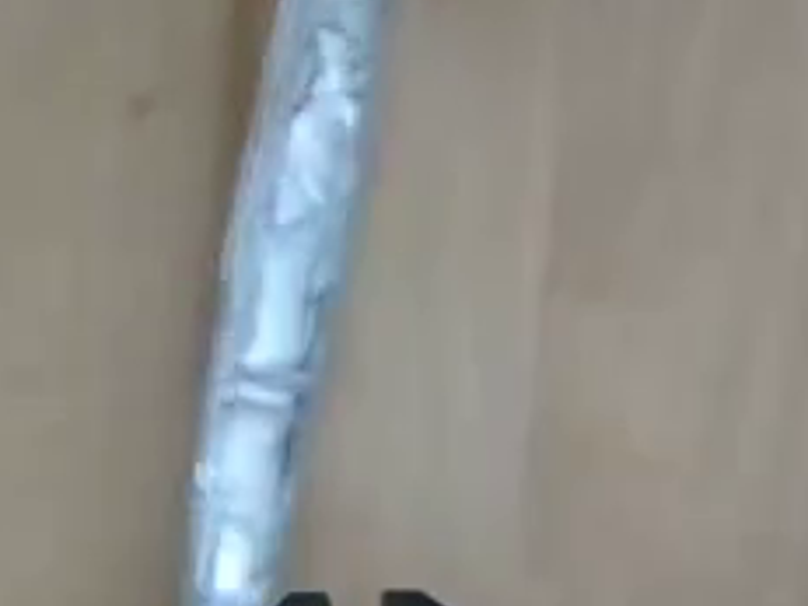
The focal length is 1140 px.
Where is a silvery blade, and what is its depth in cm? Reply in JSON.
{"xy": [274, 471], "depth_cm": 15.8}
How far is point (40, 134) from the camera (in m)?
0.17
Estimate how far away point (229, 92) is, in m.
0.17
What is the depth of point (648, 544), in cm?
15.7
